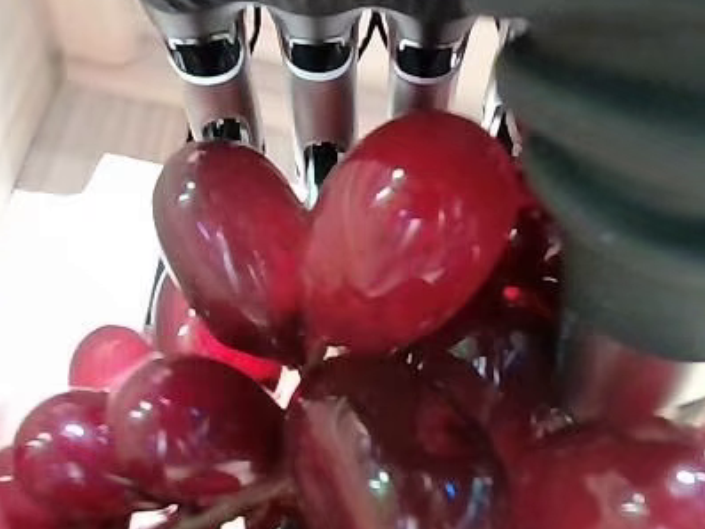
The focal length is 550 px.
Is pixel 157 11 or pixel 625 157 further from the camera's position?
pixel 157 11

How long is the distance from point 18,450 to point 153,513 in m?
0.021

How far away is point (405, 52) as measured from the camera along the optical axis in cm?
12.6

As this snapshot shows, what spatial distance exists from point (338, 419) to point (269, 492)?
17mm

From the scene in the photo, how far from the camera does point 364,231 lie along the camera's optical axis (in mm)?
73

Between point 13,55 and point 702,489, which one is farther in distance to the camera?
point 13,55

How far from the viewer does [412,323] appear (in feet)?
0.246

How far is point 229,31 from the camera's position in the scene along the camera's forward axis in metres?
0.114

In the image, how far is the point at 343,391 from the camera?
7.2 centimetres

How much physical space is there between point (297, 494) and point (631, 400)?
4.8cm

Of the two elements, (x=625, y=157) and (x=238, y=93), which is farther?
(x=238, y=93)

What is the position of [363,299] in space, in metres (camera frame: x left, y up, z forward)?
(-0.001, -0.005, 0.074)

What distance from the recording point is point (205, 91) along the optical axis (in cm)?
12.6

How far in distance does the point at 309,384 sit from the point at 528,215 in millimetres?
41

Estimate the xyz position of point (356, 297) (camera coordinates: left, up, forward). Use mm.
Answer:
(-1, -5, 74)

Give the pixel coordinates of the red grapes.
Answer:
[403, 235]

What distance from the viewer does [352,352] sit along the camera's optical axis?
0.079 metres

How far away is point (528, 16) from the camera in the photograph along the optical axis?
0.180 ft
